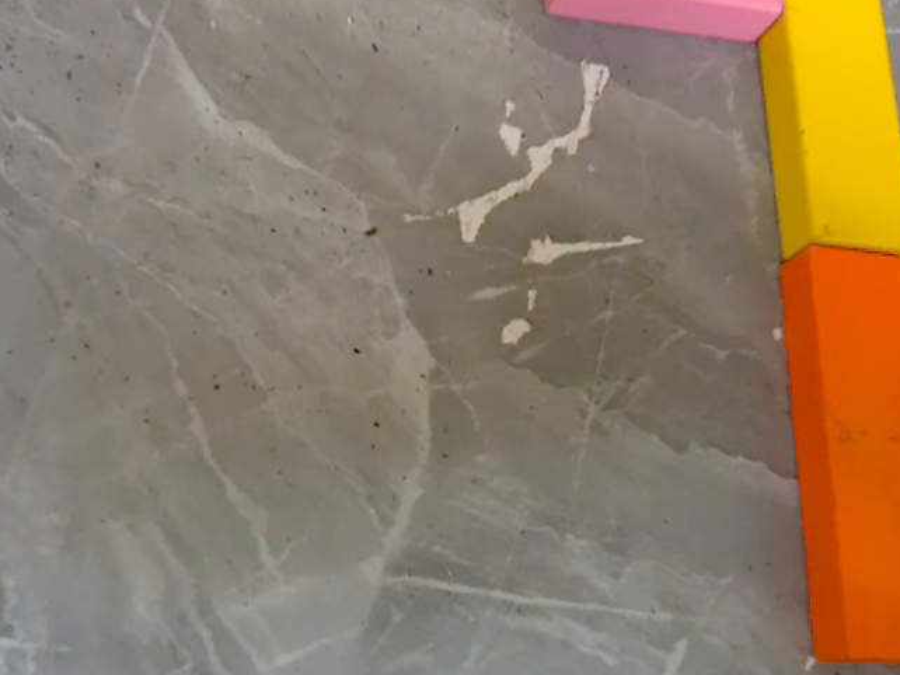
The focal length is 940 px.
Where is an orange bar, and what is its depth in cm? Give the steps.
Pixel: (862, 431)
Edge pixels: (853, 251), (890, 663)
Size in pixels = sqrt((890 - 853)^2 + (663 - 251)^2) = 414 px
True size: about 8.9 cm
Depth = focal length * true size / size in pixels = 940 * 8.9 / 414 = 20.2 cm
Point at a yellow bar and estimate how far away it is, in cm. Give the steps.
Pixel: (844, 198)
Edge pixels: (764, 90), (891, 75)
Size in pixels = sqrt((891 - 764)^2 + (90 - 75)^2) = 128 px
True size: about 3.3 cm
Depth = focal length * true size / size in pixels = 940 * 3.3 / 128 = 24.2 cm
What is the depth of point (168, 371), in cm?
19.2
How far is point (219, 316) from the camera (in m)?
0.197
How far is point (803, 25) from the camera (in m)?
0.241
